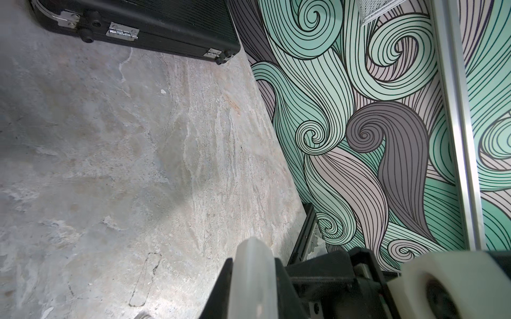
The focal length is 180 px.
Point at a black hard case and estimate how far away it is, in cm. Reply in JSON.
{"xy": [185, 28], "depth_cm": 27.3}
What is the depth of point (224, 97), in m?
0.41
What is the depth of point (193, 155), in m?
0.32
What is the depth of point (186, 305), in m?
0.26
